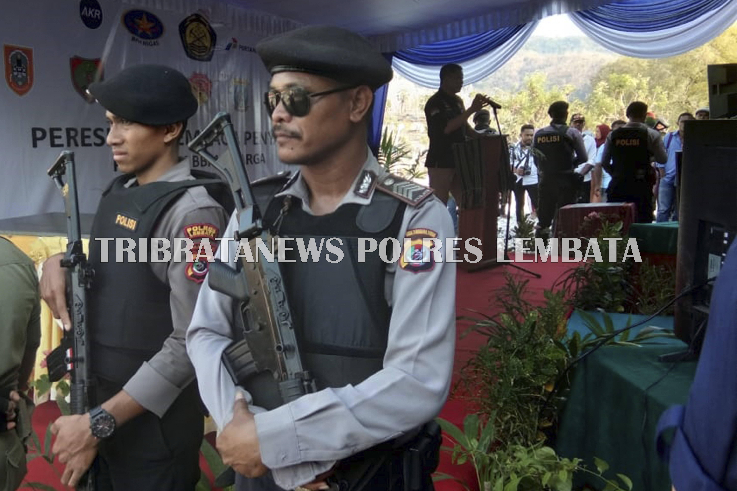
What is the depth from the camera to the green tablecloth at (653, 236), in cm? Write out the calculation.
Edges: (628, 236), (677, 236)
True size across the view ≈ 23.0 cm
Apparent size = 677 − 628 = 49 px
Focal length ≈ 630 px
Depth = focal length × true size ÷ apparent size = 630 × 23.0 ÷ 49 = 295.7 cm
